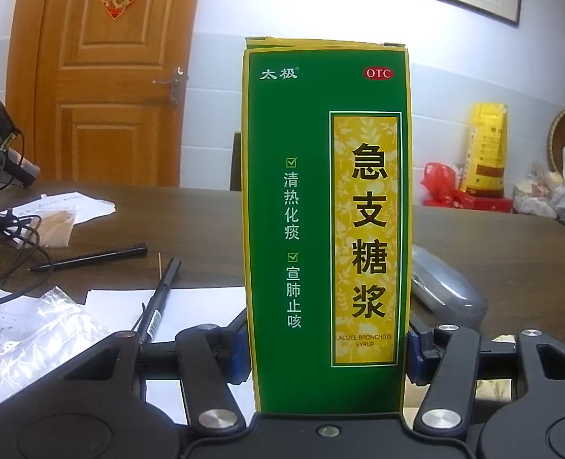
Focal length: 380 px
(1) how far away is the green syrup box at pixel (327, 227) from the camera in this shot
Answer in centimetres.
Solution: 10.6 cm
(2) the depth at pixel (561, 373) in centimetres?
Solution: 7.0 cm
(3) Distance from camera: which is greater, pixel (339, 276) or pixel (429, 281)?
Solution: pixel (429, 281)
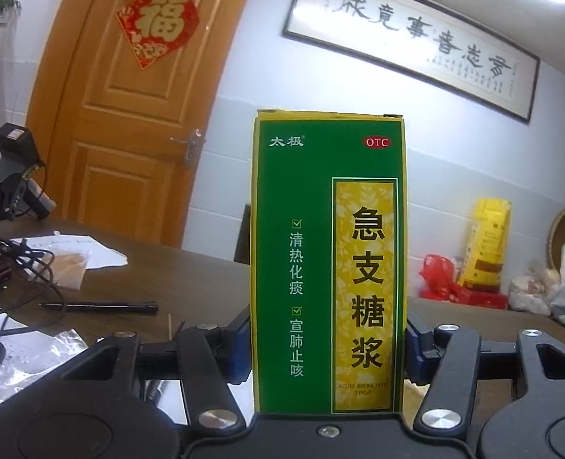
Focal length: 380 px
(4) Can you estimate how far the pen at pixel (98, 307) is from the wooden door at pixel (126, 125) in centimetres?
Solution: 155.1 cm
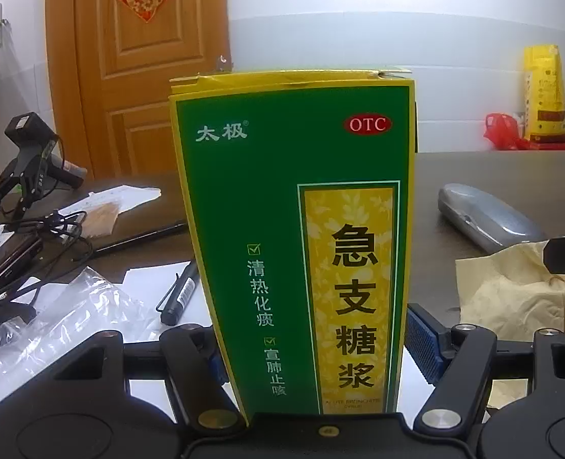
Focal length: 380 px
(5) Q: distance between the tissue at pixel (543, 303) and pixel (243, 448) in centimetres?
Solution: 19.2 cm
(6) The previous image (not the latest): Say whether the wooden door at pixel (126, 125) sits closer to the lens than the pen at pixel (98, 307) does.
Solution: no
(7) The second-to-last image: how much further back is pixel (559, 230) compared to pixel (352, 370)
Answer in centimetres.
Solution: 189.1 cm
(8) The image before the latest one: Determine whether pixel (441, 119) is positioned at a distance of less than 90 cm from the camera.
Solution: no
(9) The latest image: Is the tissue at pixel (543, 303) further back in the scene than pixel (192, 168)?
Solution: yes
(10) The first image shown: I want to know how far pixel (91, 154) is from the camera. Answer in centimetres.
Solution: 167.7 cm
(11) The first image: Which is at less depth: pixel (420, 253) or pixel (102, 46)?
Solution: pixel (420, 253)
